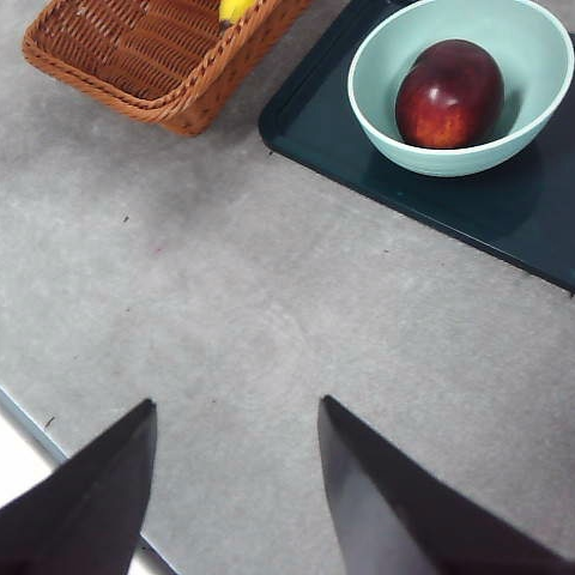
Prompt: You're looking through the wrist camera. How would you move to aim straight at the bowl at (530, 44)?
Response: Right 0.170 metres, up 0.089 metres

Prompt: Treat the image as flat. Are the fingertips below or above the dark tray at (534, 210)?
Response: Below

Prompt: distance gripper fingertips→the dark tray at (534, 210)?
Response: 0.271 metres

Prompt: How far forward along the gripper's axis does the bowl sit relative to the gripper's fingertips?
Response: 0.238 metres

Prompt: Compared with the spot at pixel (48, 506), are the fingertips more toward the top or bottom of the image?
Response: Top

